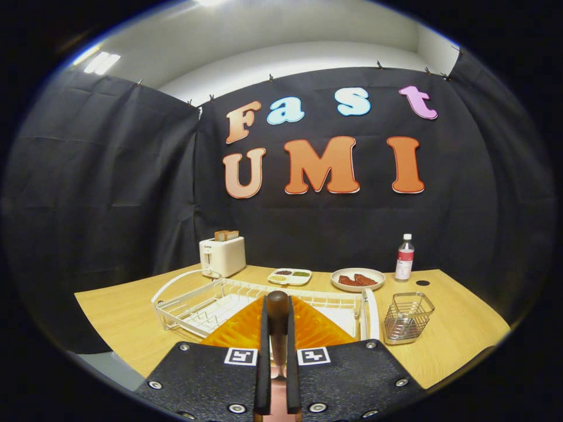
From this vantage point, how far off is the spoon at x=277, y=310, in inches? 4.1 in
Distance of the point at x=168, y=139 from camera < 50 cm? no
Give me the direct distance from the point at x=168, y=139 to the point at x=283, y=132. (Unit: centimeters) 74.2 cm
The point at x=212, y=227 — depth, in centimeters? 108.2 cm
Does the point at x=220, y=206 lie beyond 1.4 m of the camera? no
